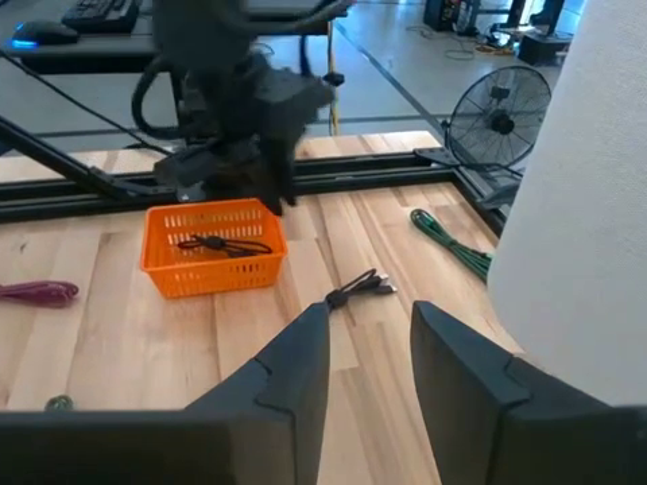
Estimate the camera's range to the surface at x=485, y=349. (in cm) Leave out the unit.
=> 7.7
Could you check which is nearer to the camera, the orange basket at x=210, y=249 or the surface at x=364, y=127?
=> orange basket at x=210, y=249
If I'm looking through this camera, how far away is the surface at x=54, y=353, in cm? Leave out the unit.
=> 42.6
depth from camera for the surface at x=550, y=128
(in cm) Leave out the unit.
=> 21.8
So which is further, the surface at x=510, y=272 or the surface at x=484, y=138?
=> surface at x=484, y=138
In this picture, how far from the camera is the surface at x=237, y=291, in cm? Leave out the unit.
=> 50.2
